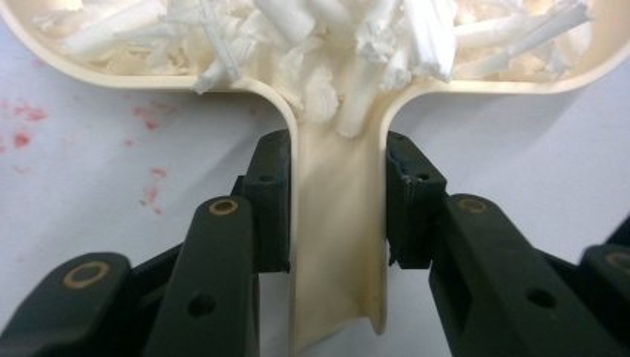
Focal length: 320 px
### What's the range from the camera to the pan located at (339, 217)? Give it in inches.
4 inches

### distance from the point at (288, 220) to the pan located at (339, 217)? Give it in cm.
2 centimetres

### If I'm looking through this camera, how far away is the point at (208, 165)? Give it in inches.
4 inches

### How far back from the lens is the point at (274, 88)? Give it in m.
0.08 metres

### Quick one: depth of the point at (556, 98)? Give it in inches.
4 inches

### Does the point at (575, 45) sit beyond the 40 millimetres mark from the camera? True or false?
true

